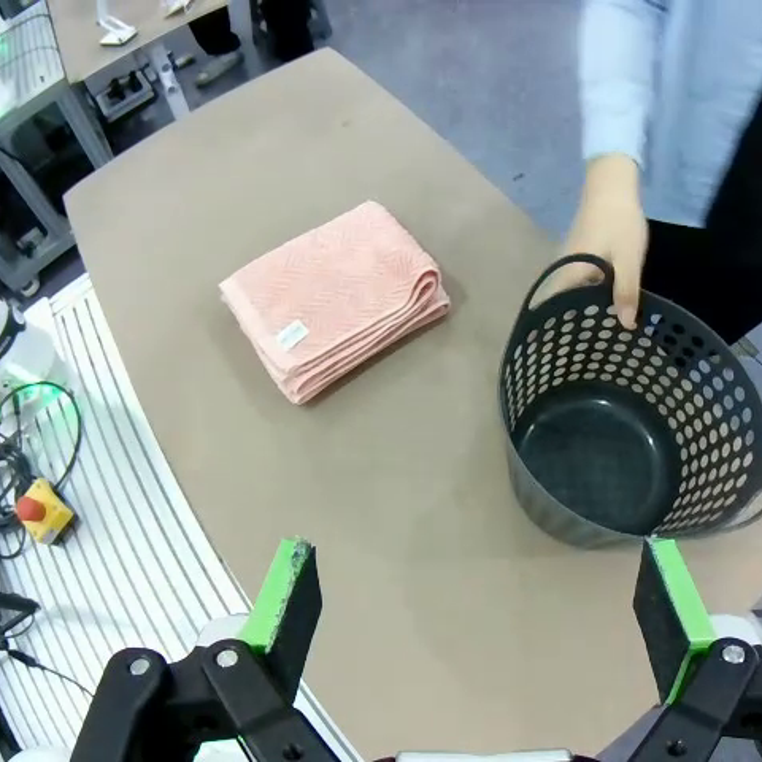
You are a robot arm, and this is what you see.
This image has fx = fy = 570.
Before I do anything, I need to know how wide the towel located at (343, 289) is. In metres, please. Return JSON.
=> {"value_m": 0.241}
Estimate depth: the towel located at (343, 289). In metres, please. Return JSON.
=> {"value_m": 0.694}
